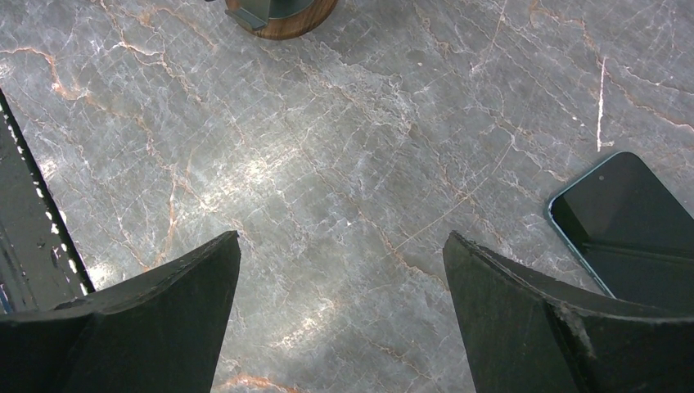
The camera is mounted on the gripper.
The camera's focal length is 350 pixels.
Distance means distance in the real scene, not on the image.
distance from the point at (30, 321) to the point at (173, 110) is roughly twenty-six centimetres
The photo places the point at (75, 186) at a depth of twenty-eight centimetres.
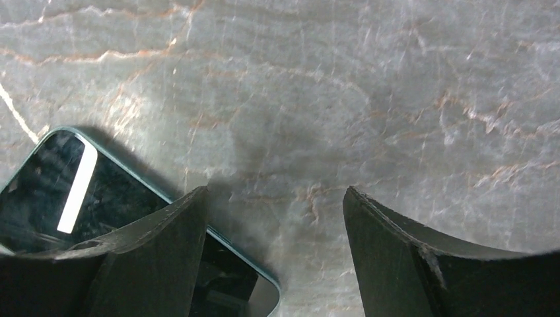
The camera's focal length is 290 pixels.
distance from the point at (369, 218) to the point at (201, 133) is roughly nine centimetres
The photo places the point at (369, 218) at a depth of eleven centimetres.
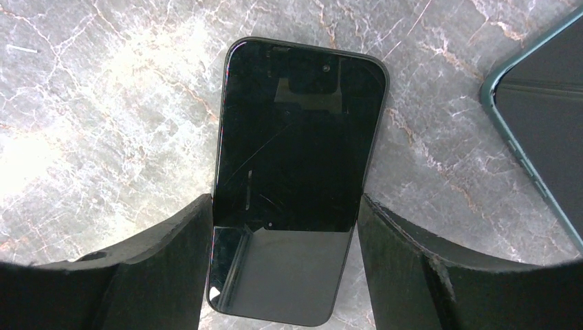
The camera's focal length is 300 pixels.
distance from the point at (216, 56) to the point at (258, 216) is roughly eight centimetres
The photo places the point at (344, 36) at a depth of thirteen centimetres.
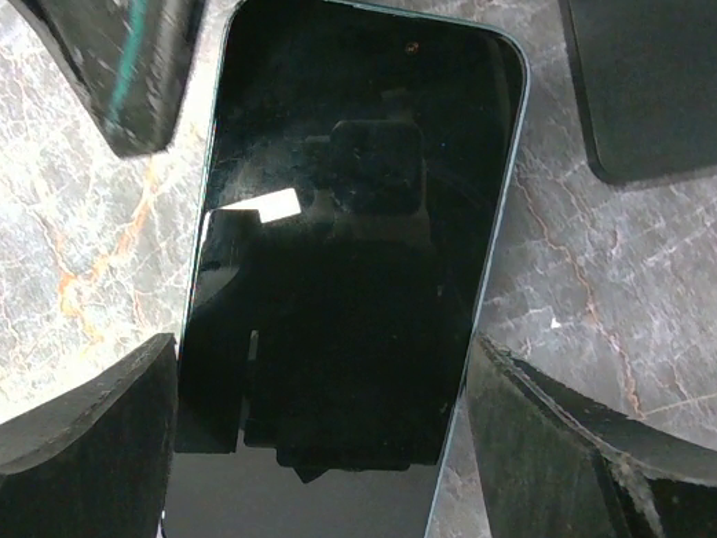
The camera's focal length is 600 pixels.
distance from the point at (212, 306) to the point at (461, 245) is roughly six centimetres
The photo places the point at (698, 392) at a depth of eighteen centimetres.
